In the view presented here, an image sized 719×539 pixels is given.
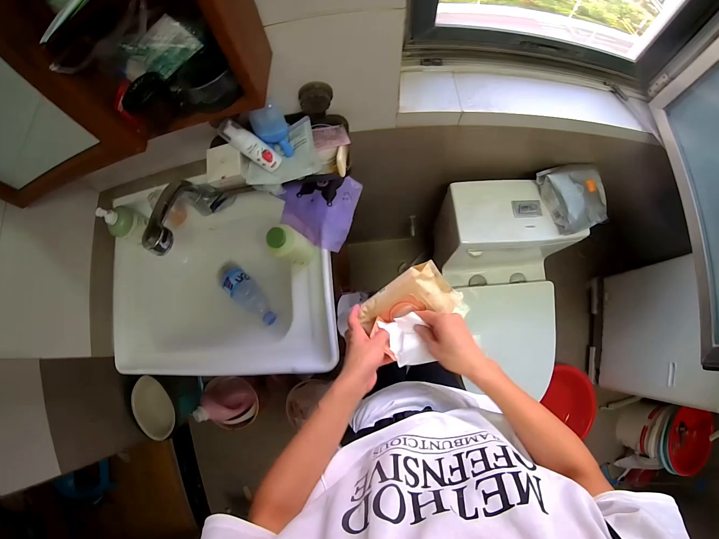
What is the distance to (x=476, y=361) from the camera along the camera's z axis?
1.364 ft

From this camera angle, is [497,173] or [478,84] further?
[497,173]

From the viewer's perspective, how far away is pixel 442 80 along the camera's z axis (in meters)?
0.590

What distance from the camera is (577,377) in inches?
45.20

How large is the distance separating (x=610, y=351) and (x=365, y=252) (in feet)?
3.892

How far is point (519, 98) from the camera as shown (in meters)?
0.575

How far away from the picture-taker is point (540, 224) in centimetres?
77.6

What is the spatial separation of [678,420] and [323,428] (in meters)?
1.501

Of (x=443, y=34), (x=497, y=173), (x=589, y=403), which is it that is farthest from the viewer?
(x=589, y=403)

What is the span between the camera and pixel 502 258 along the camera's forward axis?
105.7cm

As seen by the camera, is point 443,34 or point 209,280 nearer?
point 443,34

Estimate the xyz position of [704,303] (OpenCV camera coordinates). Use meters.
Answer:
(0.732, 0.065, 0.419)

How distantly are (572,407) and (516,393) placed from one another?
3.888 ft

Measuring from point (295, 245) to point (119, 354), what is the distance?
57.0 centimetres

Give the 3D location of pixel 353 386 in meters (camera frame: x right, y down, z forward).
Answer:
(-0.010, 0.157, 0.430)

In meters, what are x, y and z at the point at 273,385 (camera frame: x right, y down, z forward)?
(-0.371, 0.483, 1.321)

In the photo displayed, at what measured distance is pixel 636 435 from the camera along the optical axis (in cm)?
104.0

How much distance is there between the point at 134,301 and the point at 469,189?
0.923 metres

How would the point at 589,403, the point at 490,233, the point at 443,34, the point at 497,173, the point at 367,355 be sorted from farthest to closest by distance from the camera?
the point at 589,403 > the point at 497,173 > the point at 490,233 > the point at 443,34 > the point at 367,355

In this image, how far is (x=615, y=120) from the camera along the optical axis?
54.8 cm

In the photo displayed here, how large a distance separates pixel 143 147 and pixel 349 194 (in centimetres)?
44.6

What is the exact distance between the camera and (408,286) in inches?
20.62

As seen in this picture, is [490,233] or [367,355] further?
[490,233]
